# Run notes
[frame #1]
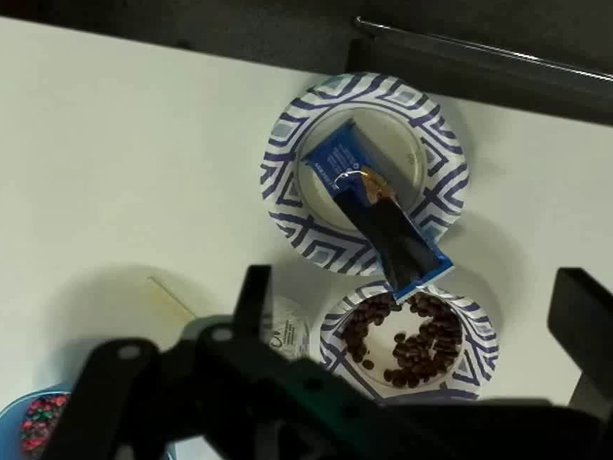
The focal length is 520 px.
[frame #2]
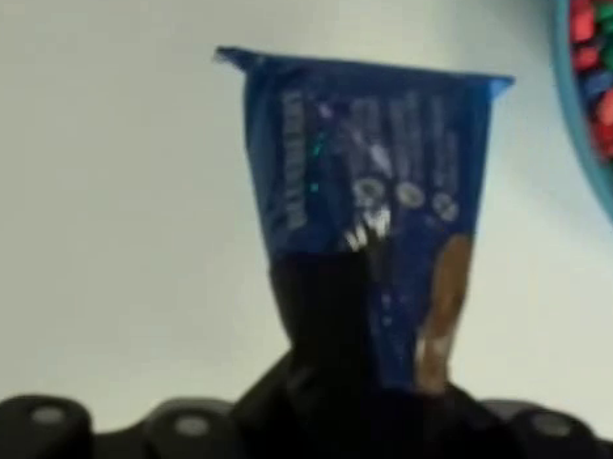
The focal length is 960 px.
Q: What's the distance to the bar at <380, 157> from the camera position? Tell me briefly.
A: 6.1 inches or so.
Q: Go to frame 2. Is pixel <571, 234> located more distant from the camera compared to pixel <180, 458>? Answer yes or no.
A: yes
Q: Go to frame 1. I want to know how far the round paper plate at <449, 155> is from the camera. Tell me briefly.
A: Somewhere near 14.2 inches.
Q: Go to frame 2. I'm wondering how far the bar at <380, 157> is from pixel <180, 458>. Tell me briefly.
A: Straight line: 2.4 inches.
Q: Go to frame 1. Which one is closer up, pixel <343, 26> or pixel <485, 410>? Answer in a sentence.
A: Pixel <485, 410> is nearer.
